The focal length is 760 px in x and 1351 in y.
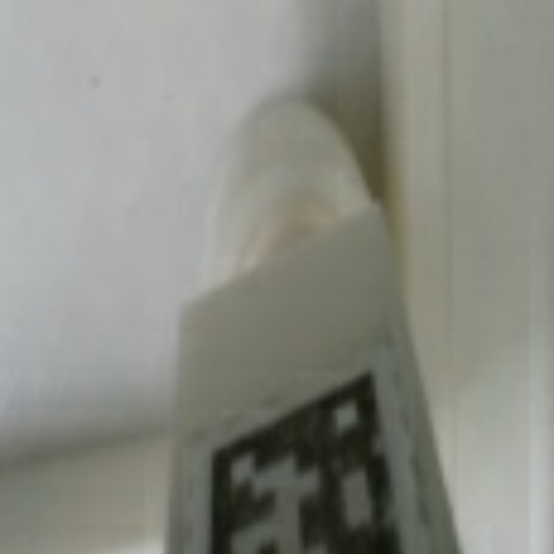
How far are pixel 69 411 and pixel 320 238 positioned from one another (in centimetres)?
6.8

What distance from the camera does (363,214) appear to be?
0.350 ft

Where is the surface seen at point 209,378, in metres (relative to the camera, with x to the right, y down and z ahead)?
(-0.009, 0.007, 0.098)

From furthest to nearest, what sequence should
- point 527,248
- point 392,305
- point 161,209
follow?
1. point 161,209
2. point 527,248
3. point 392,305

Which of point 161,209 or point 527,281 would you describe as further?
point 161,209

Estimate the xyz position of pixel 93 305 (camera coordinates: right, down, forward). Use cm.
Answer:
(-3.5, 0.3, 15.0)

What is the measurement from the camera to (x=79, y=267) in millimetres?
148

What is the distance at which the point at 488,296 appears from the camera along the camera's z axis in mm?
126

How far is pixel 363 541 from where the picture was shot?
7.4 cm

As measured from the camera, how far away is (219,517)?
83 millimetres

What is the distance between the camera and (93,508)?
142mm

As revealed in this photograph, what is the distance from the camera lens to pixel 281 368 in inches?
3.69

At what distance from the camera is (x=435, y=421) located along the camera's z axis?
130 millimetres

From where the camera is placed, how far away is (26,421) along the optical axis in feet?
0.503

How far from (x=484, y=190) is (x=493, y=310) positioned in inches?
0.48

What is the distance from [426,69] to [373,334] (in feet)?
0.123

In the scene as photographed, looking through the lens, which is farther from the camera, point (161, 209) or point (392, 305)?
point (161, 209)

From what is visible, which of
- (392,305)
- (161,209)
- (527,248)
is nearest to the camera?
(392,305)

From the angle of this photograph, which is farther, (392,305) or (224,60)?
(224,60)

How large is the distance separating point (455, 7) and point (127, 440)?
81 millimetres

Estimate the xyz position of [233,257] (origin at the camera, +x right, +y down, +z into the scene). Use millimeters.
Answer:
(-7, -2, 123)

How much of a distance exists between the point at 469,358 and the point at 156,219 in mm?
61

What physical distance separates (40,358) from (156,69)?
39 mm
